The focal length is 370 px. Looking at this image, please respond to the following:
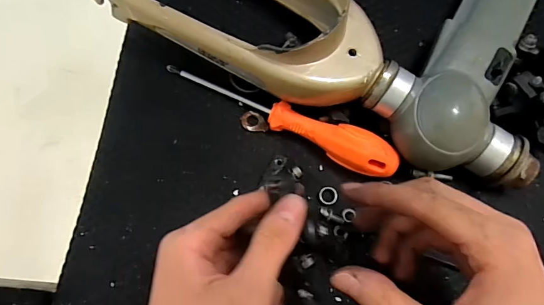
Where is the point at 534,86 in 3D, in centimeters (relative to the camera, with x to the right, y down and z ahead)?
(21.6, -5.4, 29.6)

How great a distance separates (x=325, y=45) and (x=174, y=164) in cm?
14.8

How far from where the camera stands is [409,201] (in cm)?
19.0

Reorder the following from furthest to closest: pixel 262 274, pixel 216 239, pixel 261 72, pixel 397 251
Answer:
1. pixel 261 72
2. pixel 397 251
3. pixel 216 239
4. pixel 262 274

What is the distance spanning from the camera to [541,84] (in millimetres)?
294

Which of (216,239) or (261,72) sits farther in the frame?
(261,72)

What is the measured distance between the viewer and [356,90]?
0.270m

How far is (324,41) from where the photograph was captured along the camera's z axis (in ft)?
0.879

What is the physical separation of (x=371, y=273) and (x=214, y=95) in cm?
19.2

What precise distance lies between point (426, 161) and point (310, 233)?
0.117 metres

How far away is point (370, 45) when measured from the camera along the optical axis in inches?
10.75

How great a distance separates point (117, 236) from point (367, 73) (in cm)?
22.1

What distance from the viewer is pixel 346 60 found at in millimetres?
267

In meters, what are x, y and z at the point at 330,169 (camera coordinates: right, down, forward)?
(0.048, 0.014, 0.300)

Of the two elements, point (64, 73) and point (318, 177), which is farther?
point (64, 73)

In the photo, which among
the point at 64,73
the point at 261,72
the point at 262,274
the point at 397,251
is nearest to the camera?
the point at 262,274

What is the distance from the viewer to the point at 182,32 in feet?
0.922

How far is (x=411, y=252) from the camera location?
0.237 m

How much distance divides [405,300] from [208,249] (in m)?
0.104

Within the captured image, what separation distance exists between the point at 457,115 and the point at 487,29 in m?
0.089

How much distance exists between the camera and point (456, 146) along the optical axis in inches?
10.15

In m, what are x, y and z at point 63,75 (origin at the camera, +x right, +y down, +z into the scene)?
(-0.427, -0.157, 0.777)

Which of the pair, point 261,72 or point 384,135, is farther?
point 384,135
